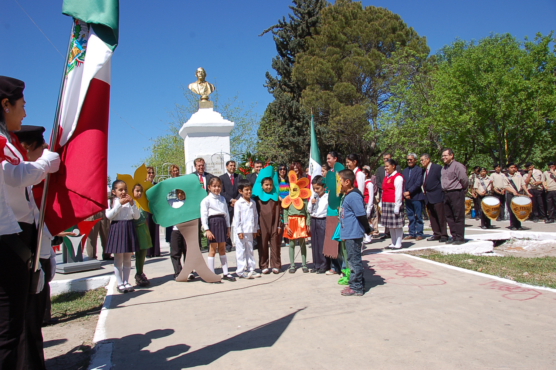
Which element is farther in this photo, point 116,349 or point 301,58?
point 301,58

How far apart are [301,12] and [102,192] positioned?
32000mm

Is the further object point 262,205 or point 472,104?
point 472,104

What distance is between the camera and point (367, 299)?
5055mm

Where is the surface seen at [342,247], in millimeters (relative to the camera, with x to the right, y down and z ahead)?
(1019, 990, 6332)

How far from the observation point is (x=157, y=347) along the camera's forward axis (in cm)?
385

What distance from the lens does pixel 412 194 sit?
952 cm

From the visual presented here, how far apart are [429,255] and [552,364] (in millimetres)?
4603

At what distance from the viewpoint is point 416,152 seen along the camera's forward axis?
23078mm

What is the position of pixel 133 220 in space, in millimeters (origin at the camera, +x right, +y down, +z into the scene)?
(-2262, 559, 6281)

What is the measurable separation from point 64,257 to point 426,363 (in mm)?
7629

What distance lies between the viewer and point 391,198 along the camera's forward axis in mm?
8711

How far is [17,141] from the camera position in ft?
9.21

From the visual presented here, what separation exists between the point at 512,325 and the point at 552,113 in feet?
58.9

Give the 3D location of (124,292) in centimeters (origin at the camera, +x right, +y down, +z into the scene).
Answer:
(-234, 164, 609)

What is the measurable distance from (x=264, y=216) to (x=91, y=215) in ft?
13.7

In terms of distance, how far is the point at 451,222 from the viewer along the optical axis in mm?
8289

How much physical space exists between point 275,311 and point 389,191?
4927 mm

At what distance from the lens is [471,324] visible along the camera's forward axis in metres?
4.01

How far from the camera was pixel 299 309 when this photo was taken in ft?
15.6

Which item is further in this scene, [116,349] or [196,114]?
[196,114]

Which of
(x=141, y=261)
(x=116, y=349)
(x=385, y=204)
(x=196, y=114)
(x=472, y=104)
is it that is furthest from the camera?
(x=472, y=104)

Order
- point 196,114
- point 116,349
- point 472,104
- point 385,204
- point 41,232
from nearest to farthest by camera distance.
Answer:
point 41,232, point 116,349, point 385,204, point 196,114, point 472,104
